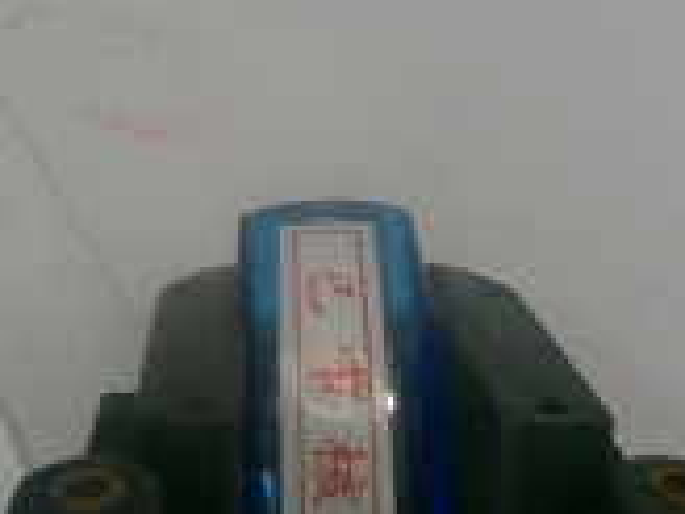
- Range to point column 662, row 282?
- 167 mm
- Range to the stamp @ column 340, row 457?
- 88 mm
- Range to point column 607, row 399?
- 156 mm
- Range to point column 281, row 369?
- 91 mm
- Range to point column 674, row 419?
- 155 mm
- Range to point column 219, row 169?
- 172 mm
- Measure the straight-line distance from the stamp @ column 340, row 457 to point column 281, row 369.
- 11 mm
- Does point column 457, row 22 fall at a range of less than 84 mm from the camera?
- no
